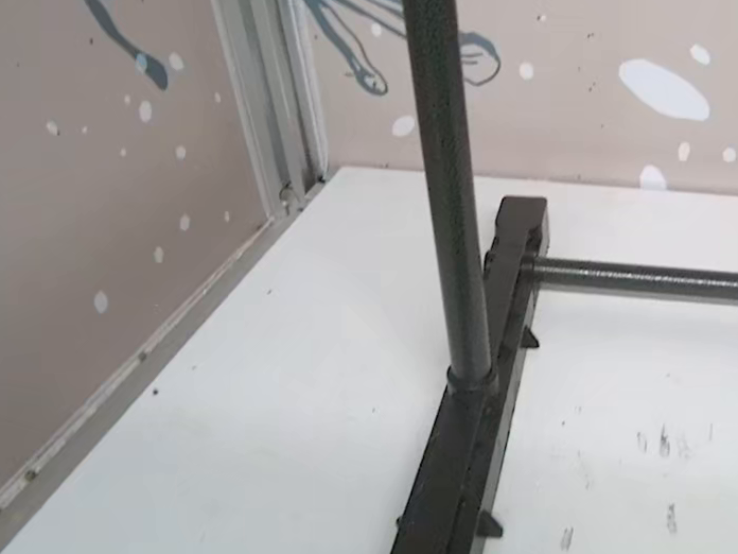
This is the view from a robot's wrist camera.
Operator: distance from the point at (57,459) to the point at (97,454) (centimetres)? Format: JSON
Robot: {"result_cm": 8.7}
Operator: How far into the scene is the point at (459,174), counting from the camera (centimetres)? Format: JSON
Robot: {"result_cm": 23.8}
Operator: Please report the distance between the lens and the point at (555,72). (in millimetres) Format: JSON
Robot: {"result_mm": 480}
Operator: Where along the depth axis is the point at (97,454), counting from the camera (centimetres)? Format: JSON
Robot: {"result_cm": 32.8}
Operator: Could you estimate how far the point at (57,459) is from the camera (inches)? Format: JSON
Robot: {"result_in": 15.9}
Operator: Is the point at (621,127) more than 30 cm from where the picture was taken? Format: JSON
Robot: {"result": true}
